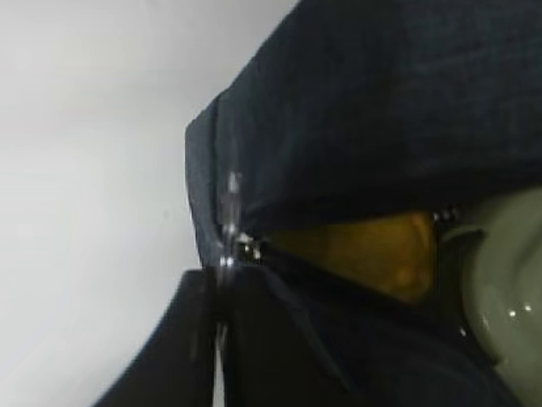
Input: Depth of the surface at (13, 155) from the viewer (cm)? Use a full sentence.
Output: Along the camera's viewing axis, the surface at (13, 155) is 27 cm out.
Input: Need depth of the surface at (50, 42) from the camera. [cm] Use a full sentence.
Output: The surface at (50, 42) is at a depth of 29 cm.
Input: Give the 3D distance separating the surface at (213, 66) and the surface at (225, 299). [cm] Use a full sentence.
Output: A string stretched from the surface at (213, 66) to the surface at (225, 299) would measure 21 cm.
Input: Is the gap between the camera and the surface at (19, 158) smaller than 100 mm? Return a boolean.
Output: false
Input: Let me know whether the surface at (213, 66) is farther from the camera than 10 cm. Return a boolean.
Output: true
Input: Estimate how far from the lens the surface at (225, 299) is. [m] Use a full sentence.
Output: Seen from the camera, the surface at (225, 299) lies at a depth of 0.11 m.
